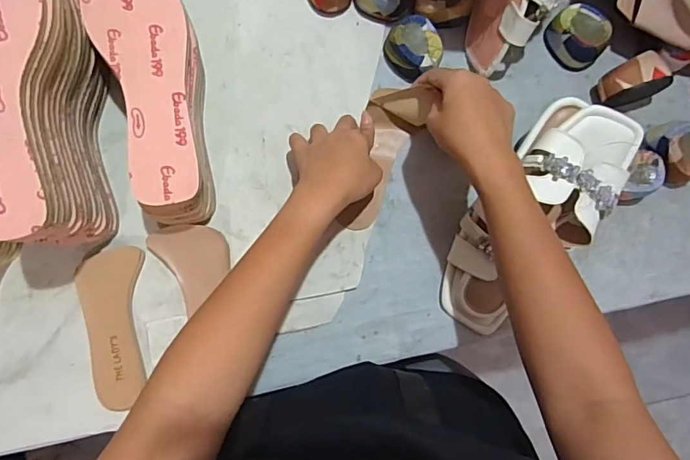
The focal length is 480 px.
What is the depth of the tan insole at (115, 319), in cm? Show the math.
Opposite edges: (111, 248), (115, 412)
Real span: about 16.5 cm
Span in pixels = sqrt((115 - 111)^2 + (412 - 248)^2) = 164 px
Distance from the camera = focal length * real span / span in pixels = 480 * 16.5 / 164 = 48.3 cm
